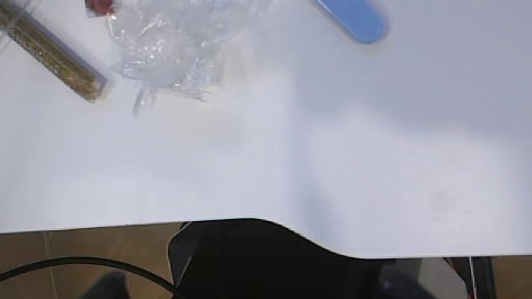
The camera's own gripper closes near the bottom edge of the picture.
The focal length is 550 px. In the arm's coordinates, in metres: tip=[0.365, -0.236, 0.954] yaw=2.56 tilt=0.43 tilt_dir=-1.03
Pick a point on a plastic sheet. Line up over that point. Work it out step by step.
Plastic sheet: pixel (185, 20)
Going straight down, the gripper lands at: (370, 142)
Error right in the picture ≈ -0.100 m
Error up in the picture ≈ 0.057 m
Picture right, in the arm's axes = (cos(yaw), sin(yaw)) = (cos(2.56), sin(2.56)) = (-0.836, 0.549)
Picture up, in the arm's axes = (-sin(yaw), cos(yaw)) = (-0.549, -0.836)
Move = error right × picture right + error up × picture up = -0.100 × (-0.836, 0.549) + 0.057 × (-0.549, -0.836) = (0.052, -0.103) m
Goal = tip + move = (0.365, -0.236) + (0.052, -0.103) = (0.417, -0.339) m
Distance to move = √(0.052² + (-0.103)²) = 0.115 m
Lined up already (within 0.02 m)? 0.115 ≥ 0.02, so no
